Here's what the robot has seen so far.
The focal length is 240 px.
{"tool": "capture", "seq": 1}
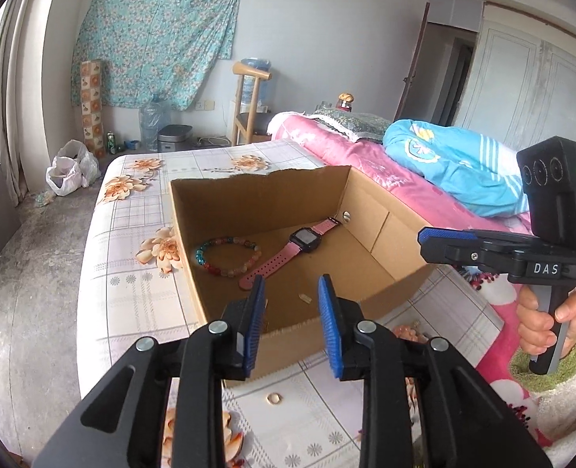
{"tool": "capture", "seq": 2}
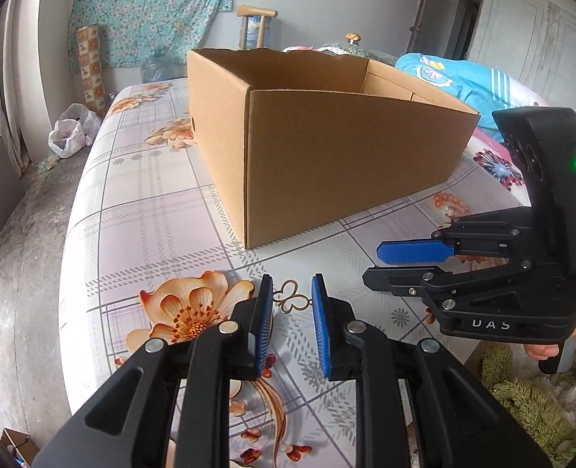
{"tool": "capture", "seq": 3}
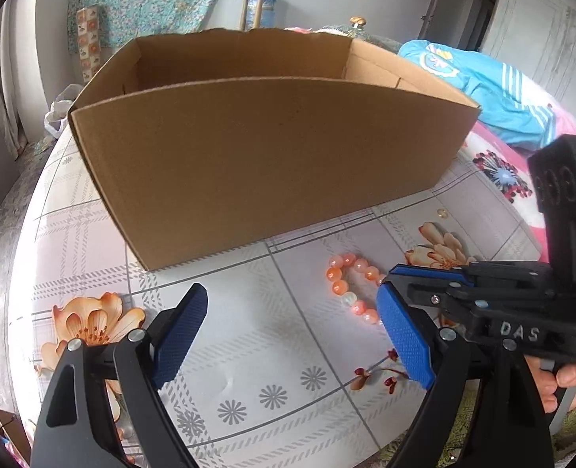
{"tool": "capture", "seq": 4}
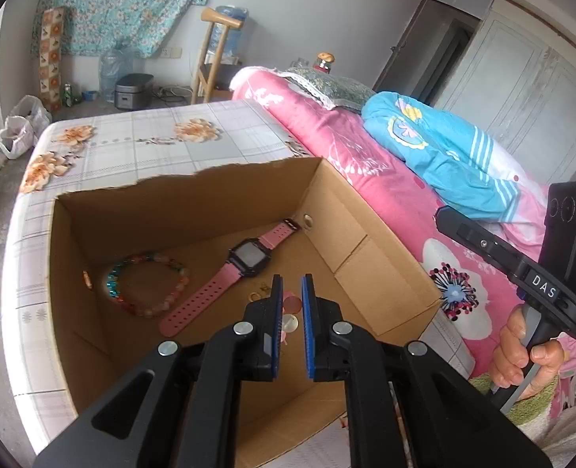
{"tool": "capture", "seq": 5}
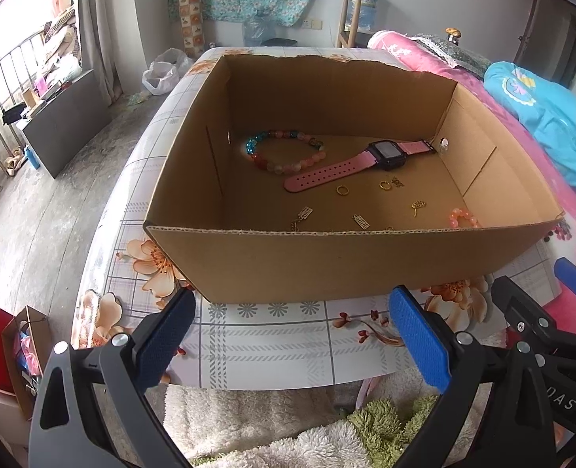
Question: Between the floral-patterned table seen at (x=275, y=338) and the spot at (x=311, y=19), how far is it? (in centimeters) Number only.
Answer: 225.0

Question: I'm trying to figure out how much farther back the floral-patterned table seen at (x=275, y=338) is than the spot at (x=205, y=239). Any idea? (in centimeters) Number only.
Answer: 8.0

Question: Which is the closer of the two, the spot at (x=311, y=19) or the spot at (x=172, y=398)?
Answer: spot at (x=172, y=398)

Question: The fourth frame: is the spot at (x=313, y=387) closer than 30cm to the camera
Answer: yes

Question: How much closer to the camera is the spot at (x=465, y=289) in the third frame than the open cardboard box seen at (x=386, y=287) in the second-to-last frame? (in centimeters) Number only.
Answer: 15.4

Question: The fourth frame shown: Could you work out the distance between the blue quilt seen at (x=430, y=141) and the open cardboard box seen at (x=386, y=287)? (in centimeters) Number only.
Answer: 53.9

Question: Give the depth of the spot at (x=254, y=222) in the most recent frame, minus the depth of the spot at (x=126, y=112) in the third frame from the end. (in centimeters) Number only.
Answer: 16.5

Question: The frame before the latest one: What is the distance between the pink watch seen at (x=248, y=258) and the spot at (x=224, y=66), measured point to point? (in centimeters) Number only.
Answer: 110.9

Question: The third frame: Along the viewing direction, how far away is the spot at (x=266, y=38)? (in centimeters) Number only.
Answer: 22.5

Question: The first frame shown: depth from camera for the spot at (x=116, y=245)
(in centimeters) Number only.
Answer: 30.8

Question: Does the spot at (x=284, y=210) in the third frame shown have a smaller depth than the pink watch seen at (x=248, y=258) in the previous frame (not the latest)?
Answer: yes

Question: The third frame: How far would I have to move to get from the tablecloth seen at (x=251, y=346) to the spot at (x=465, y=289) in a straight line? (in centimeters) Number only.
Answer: 12.1

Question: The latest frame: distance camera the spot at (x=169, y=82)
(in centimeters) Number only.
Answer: 121.4

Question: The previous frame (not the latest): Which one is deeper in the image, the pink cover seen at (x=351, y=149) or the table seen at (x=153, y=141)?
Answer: pink cover

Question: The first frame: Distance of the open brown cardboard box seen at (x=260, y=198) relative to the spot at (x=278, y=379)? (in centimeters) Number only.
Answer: 24.6

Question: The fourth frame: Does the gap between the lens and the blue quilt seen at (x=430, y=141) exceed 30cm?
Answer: yes

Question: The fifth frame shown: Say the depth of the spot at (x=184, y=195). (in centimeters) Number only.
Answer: 13.3

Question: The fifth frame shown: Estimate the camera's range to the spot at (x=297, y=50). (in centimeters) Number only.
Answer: 54.2

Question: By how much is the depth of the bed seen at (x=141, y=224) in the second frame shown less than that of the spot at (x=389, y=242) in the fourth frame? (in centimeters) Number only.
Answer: 6.9

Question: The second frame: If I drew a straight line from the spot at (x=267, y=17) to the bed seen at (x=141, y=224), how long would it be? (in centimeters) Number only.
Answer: 106.5

